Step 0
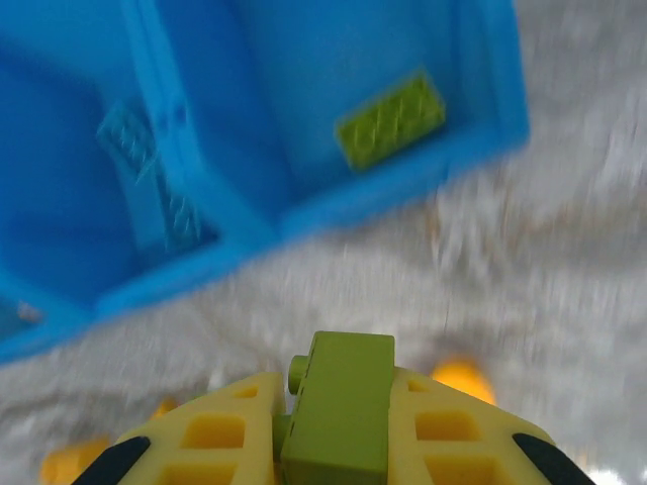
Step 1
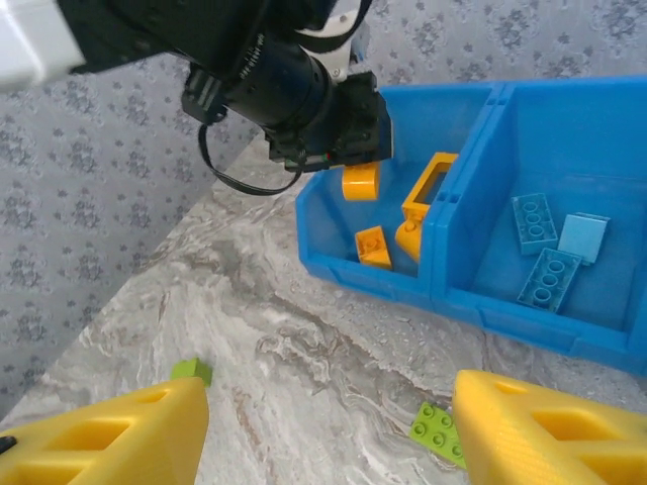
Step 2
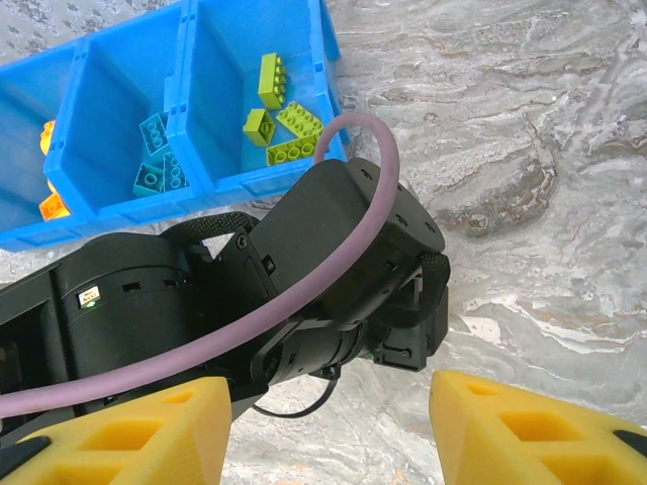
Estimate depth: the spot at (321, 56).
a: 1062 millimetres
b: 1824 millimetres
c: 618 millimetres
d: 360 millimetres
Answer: d
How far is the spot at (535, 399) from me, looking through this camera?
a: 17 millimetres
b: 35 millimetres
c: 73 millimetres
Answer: c
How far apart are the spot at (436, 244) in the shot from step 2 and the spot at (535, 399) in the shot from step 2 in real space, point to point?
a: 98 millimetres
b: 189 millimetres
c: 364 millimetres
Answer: a
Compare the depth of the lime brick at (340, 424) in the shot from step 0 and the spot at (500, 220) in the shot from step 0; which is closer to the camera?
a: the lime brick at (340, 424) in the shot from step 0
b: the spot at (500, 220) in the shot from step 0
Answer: a
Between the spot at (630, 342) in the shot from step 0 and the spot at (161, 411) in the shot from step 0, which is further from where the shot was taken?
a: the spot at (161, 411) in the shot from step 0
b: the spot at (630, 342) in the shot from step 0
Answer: a
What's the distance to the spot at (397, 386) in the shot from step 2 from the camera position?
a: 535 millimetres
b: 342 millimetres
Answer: b
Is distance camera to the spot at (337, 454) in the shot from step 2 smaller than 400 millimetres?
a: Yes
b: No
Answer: a
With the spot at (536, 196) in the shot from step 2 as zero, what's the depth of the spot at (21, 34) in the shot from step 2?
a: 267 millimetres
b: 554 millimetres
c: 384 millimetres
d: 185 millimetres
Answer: a
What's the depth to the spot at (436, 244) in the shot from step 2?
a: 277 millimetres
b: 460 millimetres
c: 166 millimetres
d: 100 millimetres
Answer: c
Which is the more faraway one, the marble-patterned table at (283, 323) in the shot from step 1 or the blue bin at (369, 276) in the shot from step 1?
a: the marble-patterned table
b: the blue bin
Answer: a
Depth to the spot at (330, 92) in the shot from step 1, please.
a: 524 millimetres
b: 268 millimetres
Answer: b
